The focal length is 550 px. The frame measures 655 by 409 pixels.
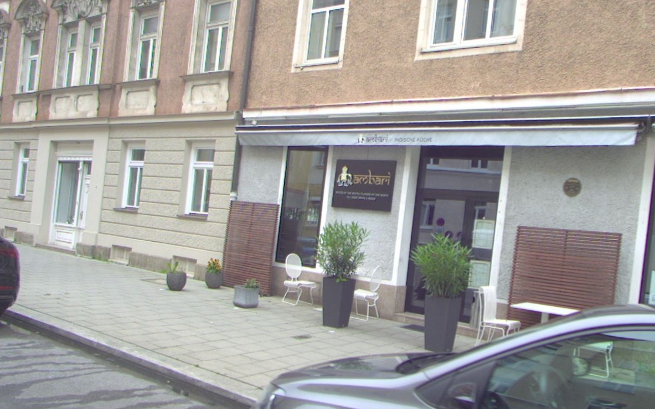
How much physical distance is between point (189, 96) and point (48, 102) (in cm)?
684

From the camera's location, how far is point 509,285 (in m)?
8.50

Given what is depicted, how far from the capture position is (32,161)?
18725mm

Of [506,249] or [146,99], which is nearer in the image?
[506,249]

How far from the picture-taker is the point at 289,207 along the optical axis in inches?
468

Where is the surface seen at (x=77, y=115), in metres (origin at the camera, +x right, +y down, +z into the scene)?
(-7.26, -2.44, 17.02)

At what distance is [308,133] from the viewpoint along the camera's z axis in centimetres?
1111

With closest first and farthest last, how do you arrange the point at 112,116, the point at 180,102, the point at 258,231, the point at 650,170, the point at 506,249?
1. the point at 650,170
2. the point at 506,249
3. the point at 258,231
4. the point at 180,102
5. the point at 112,116

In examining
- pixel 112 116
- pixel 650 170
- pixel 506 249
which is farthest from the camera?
pixel 112 116

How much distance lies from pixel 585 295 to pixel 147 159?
449 inches

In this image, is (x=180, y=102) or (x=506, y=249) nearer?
(x=506, y=249)

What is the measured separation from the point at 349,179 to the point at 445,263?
3652 mm

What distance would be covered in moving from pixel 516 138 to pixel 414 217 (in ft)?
8.15

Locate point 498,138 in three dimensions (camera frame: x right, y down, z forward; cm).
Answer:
(273, -101, 858)

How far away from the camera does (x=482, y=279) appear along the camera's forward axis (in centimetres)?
919

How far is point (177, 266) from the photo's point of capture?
437 inches

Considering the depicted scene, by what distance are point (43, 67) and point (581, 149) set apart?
17092 mm

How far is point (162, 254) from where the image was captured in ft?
45.9

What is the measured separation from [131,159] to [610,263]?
12.7 meters

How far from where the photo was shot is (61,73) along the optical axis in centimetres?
1806

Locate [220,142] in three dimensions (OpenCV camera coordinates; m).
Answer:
(-2.46, -1.37, 13.15)

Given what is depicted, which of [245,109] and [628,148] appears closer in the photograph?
[628,148]

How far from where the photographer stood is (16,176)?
1963cm
